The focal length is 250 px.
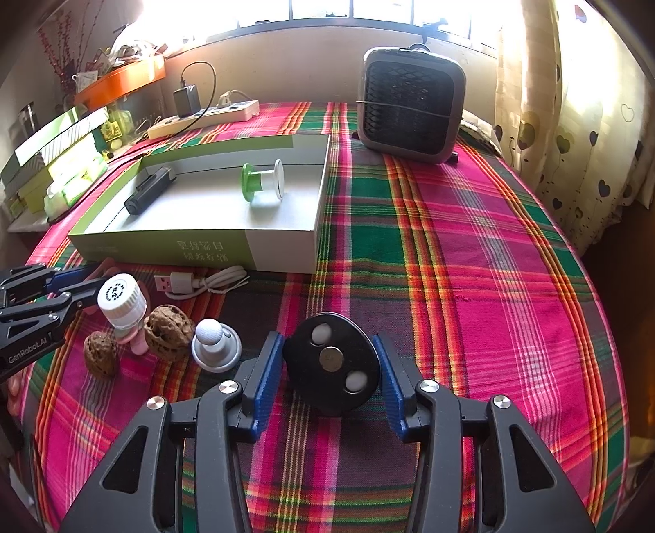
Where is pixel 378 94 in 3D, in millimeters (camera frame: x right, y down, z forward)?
(56, -190, 211)

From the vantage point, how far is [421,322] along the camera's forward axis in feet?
0.44

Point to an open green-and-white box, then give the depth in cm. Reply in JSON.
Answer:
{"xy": [283, 250], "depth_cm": 13.9}

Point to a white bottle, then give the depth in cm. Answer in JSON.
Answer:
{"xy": [122, 301], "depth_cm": 9.6}

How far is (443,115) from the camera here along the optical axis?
19.7cm

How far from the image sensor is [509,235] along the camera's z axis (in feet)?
0.60

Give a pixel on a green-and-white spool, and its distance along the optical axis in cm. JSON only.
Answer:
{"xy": [262, 182], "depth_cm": 17.6}

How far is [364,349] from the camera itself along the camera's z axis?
0.10 meters

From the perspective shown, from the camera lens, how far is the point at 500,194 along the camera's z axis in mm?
227

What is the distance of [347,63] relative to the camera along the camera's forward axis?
16.58 inches

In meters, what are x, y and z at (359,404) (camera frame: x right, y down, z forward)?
(0.015, 0.056, 0.098)

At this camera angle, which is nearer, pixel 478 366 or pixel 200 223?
pixel 478 366

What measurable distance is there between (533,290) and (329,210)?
17.6 centimetres

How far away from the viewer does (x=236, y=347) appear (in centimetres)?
11.5

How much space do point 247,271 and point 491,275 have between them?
170 mm

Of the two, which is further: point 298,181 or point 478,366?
point 298,181

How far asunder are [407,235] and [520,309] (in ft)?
0.33

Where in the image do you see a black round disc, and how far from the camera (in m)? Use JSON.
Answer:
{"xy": [331, 362], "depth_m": 0.105}

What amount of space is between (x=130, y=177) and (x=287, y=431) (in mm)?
307

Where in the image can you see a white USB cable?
(201, 282)

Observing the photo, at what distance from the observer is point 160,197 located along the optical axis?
0.22 metres

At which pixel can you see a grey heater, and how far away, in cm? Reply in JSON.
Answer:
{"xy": [409, 104], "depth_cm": 20.6}

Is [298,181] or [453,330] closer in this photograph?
[453,330]
